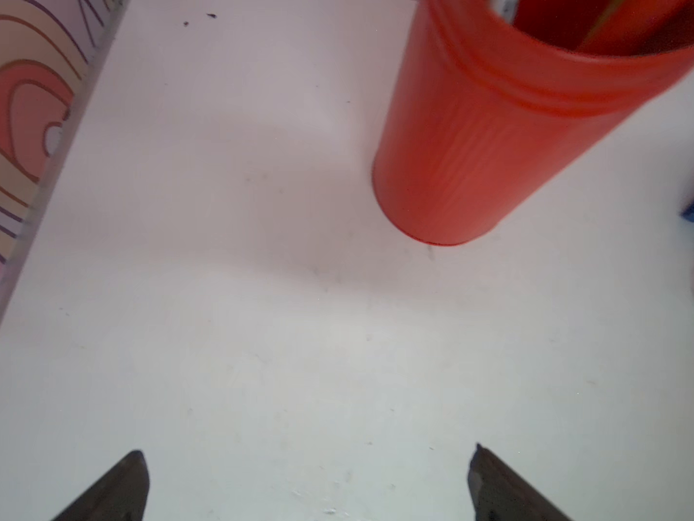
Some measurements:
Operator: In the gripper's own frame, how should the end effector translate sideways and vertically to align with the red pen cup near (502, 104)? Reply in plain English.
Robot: To center the red pen cup near (502, 104) on the tool axis, the gripper moves 7.2 centimeters to the right and 9.0 centimeters up.
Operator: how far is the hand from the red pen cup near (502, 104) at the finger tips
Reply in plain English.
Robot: The red pen cup near (502, 104) is located 13.6 centimeters from the end effector's fingertips.
